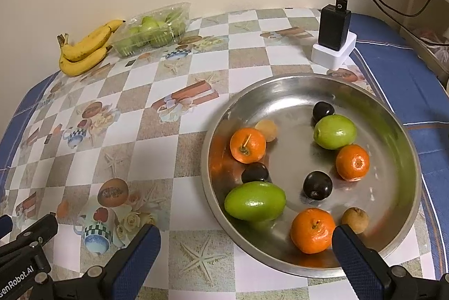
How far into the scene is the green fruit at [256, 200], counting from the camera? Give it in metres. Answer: In camera coordinates, the green fruit at [256, 200] has a depth of 0.178 m.
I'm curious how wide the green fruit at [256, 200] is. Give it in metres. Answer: The green fruit at [256, 200] has a width of 0.034 m.
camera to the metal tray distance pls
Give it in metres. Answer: The metal tray sits 0.196 m from the camera.
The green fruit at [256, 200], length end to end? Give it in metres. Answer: Based on the photo, the length of the green fruit at [256, 200] is estimated at 0.053 m.
